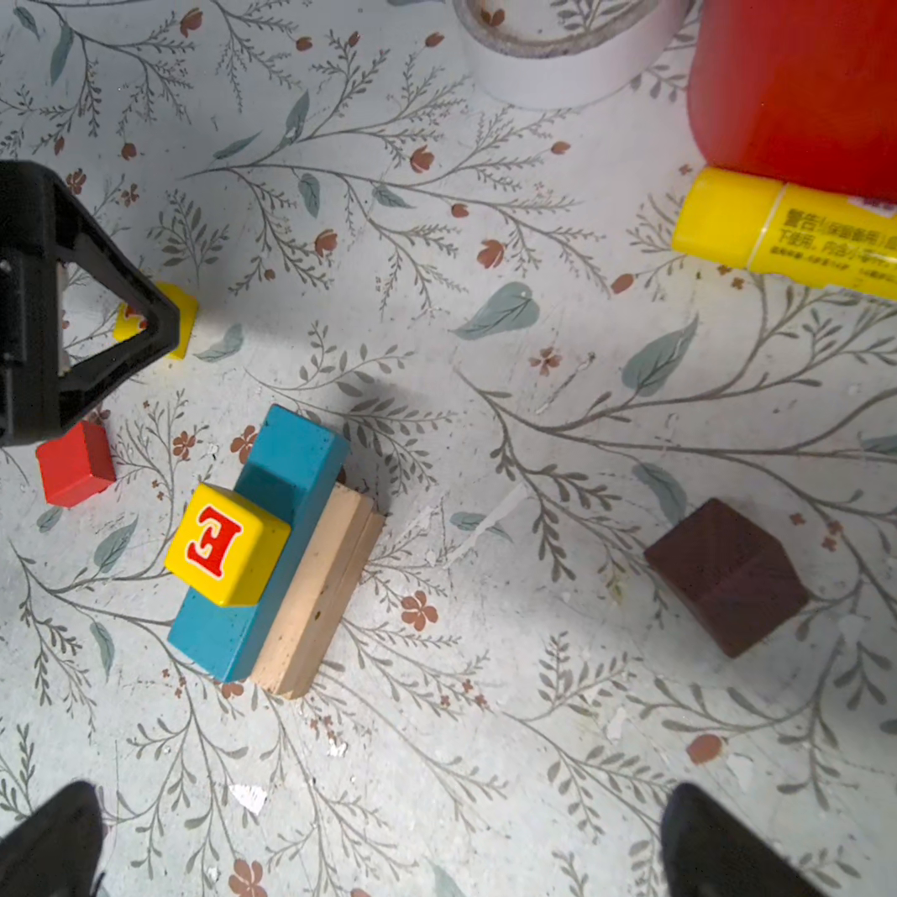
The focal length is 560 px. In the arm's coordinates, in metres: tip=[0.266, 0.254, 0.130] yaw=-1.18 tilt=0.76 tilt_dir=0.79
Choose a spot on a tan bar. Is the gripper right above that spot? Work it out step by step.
Tan bar: at (320, 593)
Spot straight below the gripper: (493, 713)
Offset right in the image ≈ -0.056 m
Offset up in the image ≈ 0.040 m
Image right, in the arm's axes = (cos(yaw), sin(yaw)) = (cos(-1.18), sin(-1.18)) = (0.381, -0.925)
Image up, in the arm's axes = (-sin(yaw), cos(yaw)) = (0.925, 0.381)
Move = offset right * image right + offset up * image up = -0.056 * (0.381, -0.925) + 0.040 * (0.925, 0.381) = (0.016, 0.067) m
Target = tip + move = (0.266, 0.254) + (0.016, 0.067) = (0.282, 0.321) m
Length of the move = sqrt(0.016^2 + 0.067^2) = 0.069 m
Lined up (within 0.02 m)? 0.069 >= 0.02, so no
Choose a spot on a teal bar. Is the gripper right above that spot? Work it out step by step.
Teal bar: at (299, 454)
Spot straight below the gripper: (493, 713)
Offset right in the image ≈ -0.055 m
Offset up in the image ≈ 0.083 m
Image right, in the arm's axes = (cos(yaw), sin(yaw)) = (cos(-1.18), sin(-1.18)) = (0.381, -0.925)
Image up, in the arm's axes = (-sin(yaw), cos(yaw)) = (0.925, 0.381)
Move = offset right * image right + offset up * image up = -0.055 * (0.381, -0.925) + 0.083 * (0.925, 0.381) = (0.056, 0.082) m
Target = tip + move = (0.266, 0.254) + (0.056, 0.082) = (0.322, 0.336) m
Length of the move = sqrt(0.056^2 + 0.082^2) = 0.099 m
Lined up (within 0.02 m)? 0.099 >= 0.02, so no
